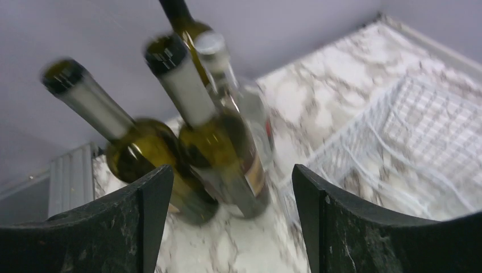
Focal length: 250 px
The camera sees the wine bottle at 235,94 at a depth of thirty centimetres.
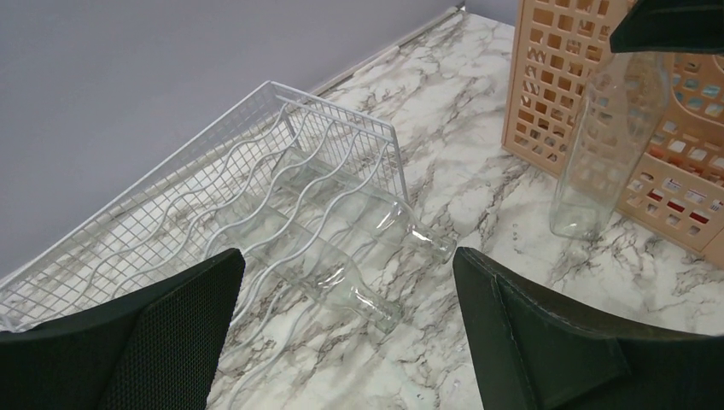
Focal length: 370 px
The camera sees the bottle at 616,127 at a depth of thirty-one centimetres.
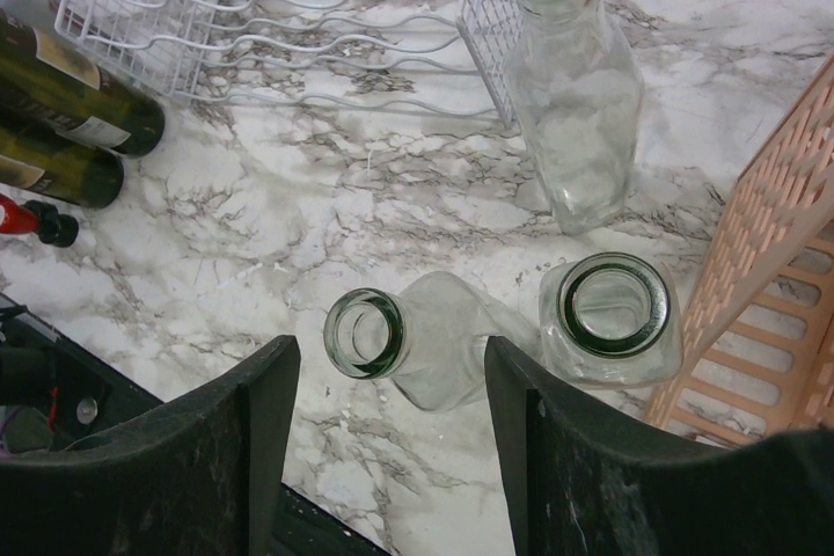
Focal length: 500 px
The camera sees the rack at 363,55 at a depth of forty-nine centimetres.
